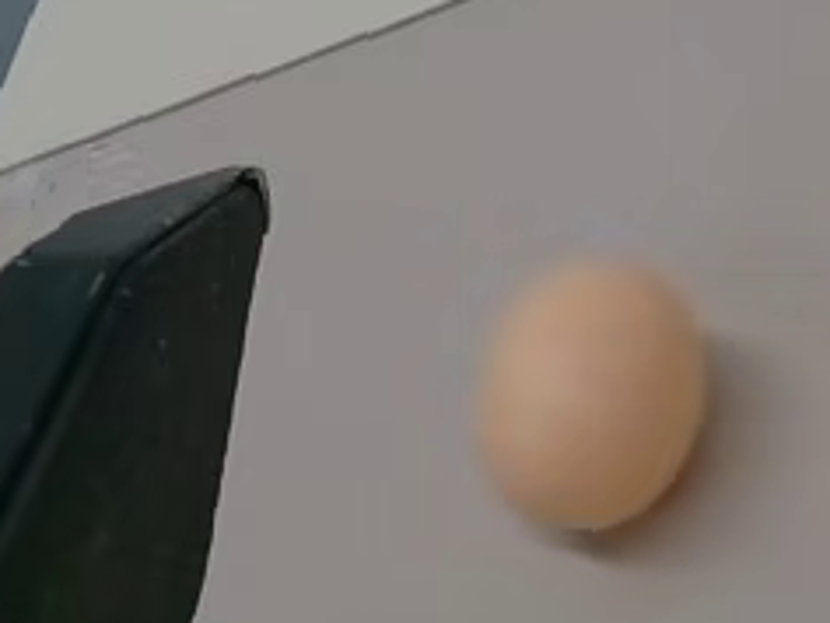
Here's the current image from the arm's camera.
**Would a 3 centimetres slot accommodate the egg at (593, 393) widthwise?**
No.

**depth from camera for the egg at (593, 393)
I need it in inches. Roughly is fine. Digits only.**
9

